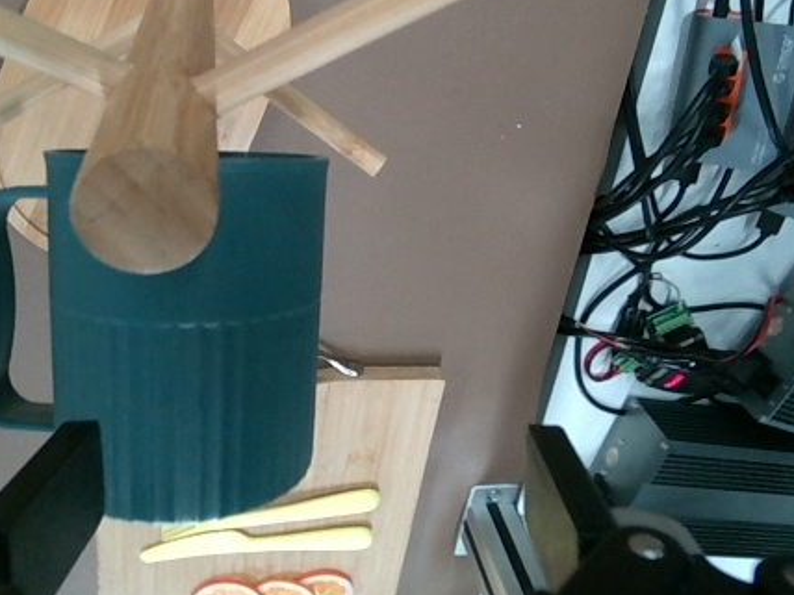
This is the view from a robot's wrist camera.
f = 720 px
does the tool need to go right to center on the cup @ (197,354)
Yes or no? No.
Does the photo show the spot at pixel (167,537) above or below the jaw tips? Below.
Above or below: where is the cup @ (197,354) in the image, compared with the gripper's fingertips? Above.
